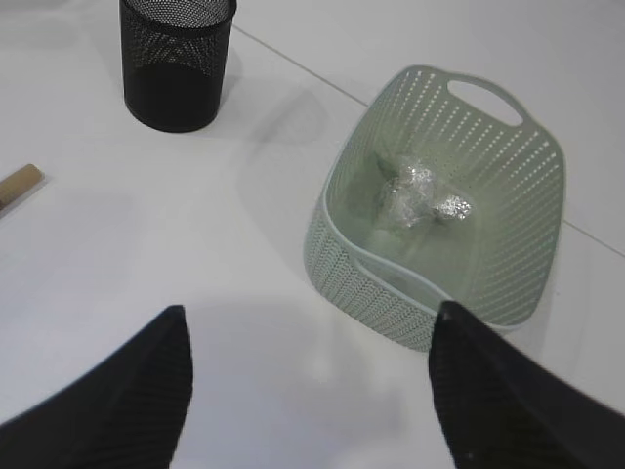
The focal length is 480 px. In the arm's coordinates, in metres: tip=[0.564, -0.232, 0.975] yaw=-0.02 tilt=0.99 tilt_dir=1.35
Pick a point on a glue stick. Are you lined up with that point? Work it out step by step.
Glue stick: pixel (15, 187)
Spot straight below the gripper: (205, 425)
Offset right in the image ~ -0.139 m
Offset up in the image ~ 0.146 m
Image right, in the arm's axes = (cos(yaw), sin(yaw)) = (cos(-0.02), sin(-0.02)) = (1.000, -0.020)
Image up, in the arm's axes = (-sin(yaw), cos(yaw)) = (0.020, 1.000)
Move = offset right * image right + offset up * image up = -0.139 * (1.000, -0.020) + 0.146 * (0.020, 1.000) = (-0.136, 0.149) m
Goal = tip + move = (0.564, -0.232) + (-0.136, 0.149) = (0.428, -0.083) m
Length of the move = sqrt((-0.136)**2 + 0.149**2) = 0.202 m
Lined up (within 0.02 m)? 0.202 >= 0.02, so no
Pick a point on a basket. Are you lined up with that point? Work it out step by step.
Basket: pixel (526, 253)
Spot straight below the gripper: (205, 425)
Offset right in the image ~ 0.213 m
Offset up in the image ~ 0.113 m
Image right, in the arm's axes = (cos(yaw), sin(yaw)) = (cos(-0.02), sin(-0.02)) = (1.000, -0.020)
Image up, in the arm's axes = (-sin(yaw), cos(yaw)) = (0.020, 1.000)
Move = offset right * image right + offset up * image up = 0.213 * (1.000, -0.020) + 0.113 * (0.020, 1.000) = (0.215, 0.109) m
Goal = tip + move = (0.564, -0.232) + (0.215, 0.109) = (0.779, -0.123) m
Length of the move = sqrt(0.215**2 + 0.109**2) = 0.241 m
Lined up (within 0.02 m)? 0.241 >= 0.02, so no
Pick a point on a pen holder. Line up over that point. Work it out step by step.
Pen holder: pixel (177, 60)
Spot straight below the gripper: (205, 425)
Offset right in the image ~ -0.050 m
Offset up in the image ~ 0.231 m
Image right, in the arm's axes = (cos(yaw), sin(yaw)) = (cos(-0.02), sin(-0.02)) = (1.000, -0.020)
Image up, in the arm's axes = (-sin(yaw), cos(yaw)) = (0.020, 1.000)
Move = offset right * image right + offset up * image up = -0.050 * (1.000, -0.020) + 0.231 * (0.020, 1.000) = (-0.045, 0.232) m
Goal = tip + move = (0.564, -0.232) + (-0.045, 0.232) = (0.519, 0.000) m
Length of the move = sqrt((-0.045)**2 + 0.232**2) = 0.236 m
Lined up before moving (within 0.02 m)? 0.236 >= 0.02, so no
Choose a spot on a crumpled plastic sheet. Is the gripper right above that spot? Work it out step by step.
Crumpled plastic sheet: pixel (419, 194)
Spot straight below the gripper: (205, 425)
Offset right in the image ~ 0.148 m
Offset up in the image ~ 0.168 m
Image right, in the arm's axes = (cos(yaw), sin(yaw)) = (cos(-0.02), sin(-0.02)) = (1.000, -0.020)
Image up, in the arm's axes = (-sin(yaw), cos(yaw)) = (0.020, 1.000)
Move = offset right * image right + offset up * image up = 0.148 * (1.000, -0.020) + 0.168 * (0.020, 1.000) = (0.151, 0.165) m
Goal = tip + move = (0.564, -0.232) + (0.151, 0.165) = (0.715, -0.067) m
Length of the move = sqrt(0.151**2 + 0.165**2) = 0.224 m
Lined up (within 0.02 m)? 0.224 >= 0.02, so no
